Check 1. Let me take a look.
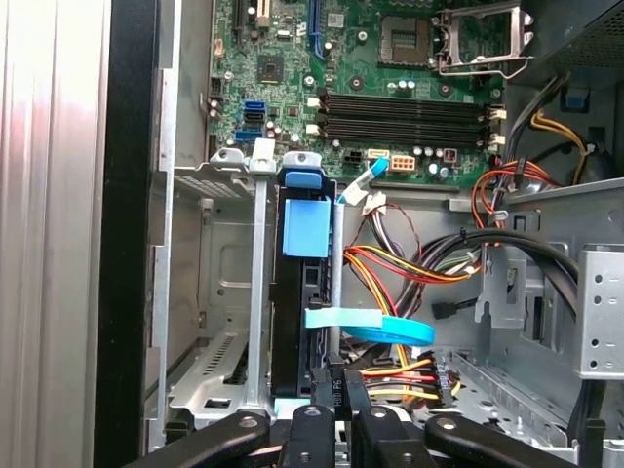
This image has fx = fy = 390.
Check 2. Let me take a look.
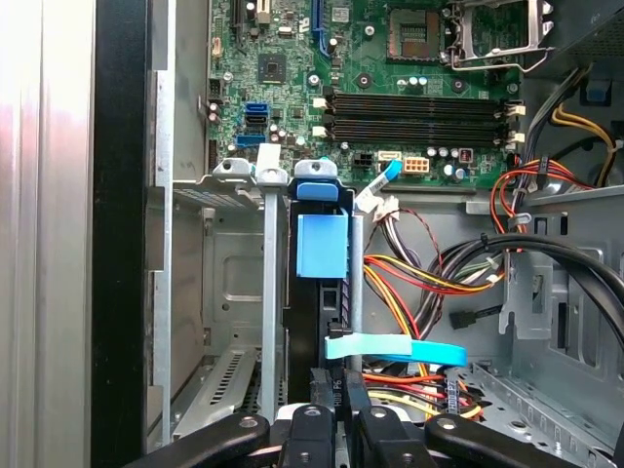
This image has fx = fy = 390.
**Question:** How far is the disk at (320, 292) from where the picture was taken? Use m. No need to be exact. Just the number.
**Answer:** 0.16

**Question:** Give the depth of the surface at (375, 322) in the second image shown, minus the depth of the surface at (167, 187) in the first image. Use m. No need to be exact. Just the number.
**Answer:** 0.15

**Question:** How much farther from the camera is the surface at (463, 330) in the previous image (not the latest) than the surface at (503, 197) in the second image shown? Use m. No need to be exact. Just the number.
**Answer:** 0.05

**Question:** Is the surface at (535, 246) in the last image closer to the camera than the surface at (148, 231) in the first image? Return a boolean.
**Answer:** False

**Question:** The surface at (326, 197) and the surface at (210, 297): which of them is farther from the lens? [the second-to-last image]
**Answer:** surface at (210, 297)

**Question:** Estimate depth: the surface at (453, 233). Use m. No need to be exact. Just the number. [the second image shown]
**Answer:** 0.32

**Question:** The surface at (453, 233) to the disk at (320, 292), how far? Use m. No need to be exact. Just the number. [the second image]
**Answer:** 0.20

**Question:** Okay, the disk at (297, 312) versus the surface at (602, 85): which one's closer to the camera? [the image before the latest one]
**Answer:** disk at (297, 312)

